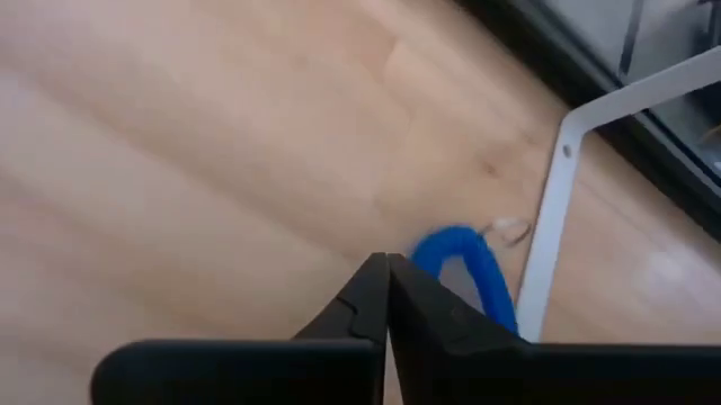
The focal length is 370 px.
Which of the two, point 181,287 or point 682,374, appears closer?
point 682,374

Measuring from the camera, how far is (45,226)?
0.091 metres

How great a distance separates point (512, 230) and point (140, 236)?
138mm

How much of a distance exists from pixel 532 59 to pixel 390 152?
9.6 centimetres

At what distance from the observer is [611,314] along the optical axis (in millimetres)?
172

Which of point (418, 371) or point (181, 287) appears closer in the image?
point (418, 371)

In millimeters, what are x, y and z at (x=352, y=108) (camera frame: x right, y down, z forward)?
(-2, -36, 136)

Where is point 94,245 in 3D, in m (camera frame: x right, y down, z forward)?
(-0.069, 0.011, 0.095)

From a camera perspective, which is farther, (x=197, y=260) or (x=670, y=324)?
(x=670, y=324)

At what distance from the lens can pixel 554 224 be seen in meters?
0.164

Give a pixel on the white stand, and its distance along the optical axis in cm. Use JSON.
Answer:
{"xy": [549, 214], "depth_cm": 16.4}

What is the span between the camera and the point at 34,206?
9.1 cm

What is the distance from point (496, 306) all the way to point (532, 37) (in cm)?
12.3

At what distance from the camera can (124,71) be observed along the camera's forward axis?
106 mm

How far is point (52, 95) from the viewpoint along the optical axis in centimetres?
9.8

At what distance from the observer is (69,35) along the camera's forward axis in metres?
0.102

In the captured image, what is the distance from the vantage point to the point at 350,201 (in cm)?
12.8

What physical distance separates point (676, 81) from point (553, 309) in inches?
4.20
